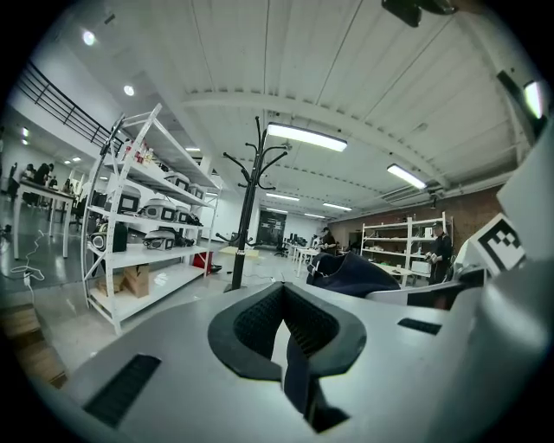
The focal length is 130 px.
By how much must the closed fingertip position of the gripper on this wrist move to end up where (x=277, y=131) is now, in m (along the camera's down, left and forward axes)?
(-1.296, 0.028, 1.516)

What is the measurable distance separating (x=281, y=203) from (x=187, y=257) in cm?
390.1

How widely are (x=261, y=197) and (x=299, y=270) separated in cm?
310.7

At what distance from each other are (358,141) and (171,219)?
3123mm

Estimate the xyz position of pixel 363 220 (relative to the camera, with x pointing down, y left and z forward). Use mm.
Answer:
(29, -3508, 4835)

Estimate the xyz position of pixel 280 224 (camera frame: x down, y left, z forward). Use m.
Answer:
(0.217, -0.088, 5.608)

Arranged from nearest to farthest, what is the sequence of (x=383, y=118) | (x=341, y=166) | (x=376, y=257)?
(x=383, y=118) < (x=341, y=166) < (x=376, y=257)

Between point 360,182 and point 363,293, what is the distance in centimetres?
404.2

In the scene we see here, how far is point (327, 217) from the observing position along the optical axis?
552.0 cm

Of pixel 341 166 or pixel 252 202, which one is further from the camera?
pixel 341 166

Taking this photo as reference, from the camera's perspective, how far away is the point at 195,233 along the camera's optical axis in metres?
2.551

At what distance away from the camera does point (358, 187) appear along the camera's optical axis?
3.590 m

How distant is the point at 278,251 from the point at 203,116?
5.260 m

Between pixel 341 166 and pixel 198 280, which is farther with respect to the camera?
pixel 341 166

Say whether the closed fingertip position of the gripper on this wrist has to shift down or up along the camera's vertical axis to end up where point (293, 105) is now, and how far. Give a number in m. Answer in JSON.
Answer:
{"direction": "up", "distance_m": 1.560}

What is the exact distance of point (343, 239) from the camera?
5.285 m

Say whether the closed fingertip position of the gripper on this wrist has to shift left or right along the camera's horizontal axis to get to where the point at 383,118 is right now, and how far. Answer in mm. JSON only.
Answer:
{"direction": "right", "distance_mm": 1478}

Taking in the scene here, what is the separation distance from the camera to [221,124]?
2.001 metres

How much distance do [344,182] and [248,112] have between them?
121.68 inches

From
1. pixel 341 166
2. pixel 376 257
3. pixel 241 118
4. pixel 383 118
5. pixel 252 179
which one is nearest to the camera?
pixel 252 179

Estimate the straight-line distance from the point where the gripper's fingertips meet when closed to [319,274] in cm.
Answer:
13.2

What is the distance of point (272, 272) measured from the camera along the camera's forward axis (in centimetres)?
352.6

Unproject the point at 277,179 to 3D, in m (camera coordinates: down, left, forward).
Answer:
(-1.313, 0.047, 4.167)

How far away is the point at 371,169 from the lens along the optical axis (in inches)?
99.96

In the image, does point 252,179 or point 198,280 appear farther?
point 198,280

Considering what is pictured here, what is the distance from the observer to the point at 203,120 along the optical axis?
1.893m

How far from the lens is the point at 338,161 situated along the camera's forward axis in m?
2.625
